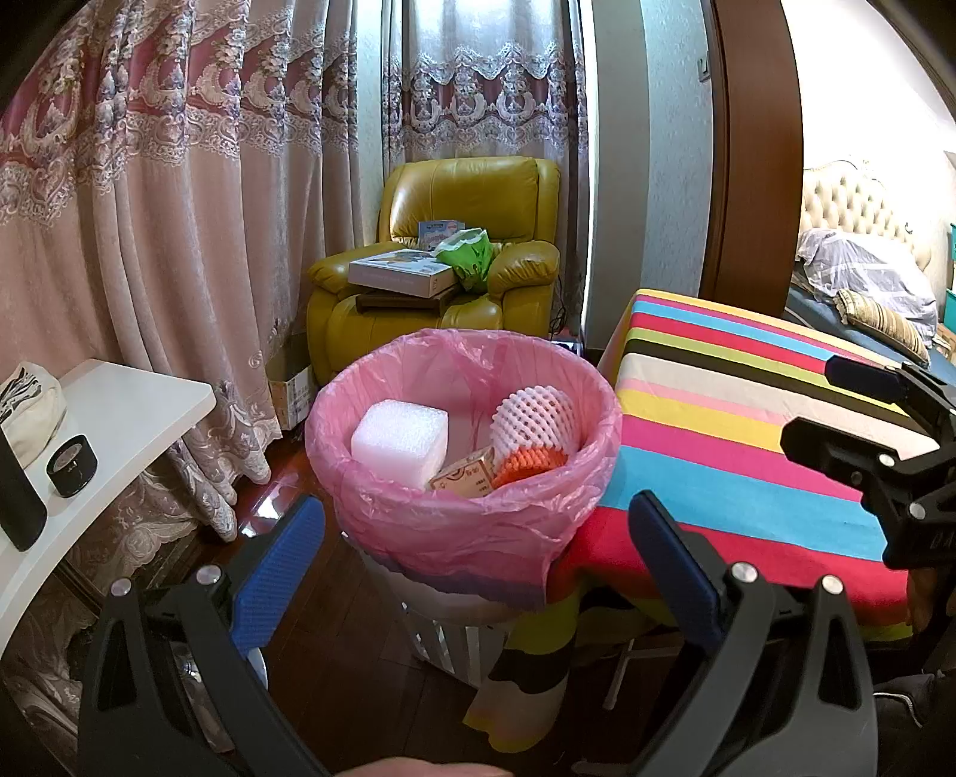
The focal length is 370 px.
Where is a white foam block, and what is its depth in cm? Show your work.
Location: (400, 441)
Edges: (354, 431), (445, 453)
Apparent size = √((445 − 354)² + (453 − 431)²) = 94 px
Actual size ≈ 8.0 cm
Depth = focal length × actual size / apparent size = 370 × 8.0 / 94 = 31.5 cm
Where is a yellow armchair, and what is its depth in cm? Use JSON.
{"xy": [506, 195], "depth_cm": 144.7}
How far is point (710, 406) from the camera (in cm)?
31.4
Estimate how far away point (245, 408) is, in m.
1.06
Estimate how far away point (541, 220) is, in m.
1.50
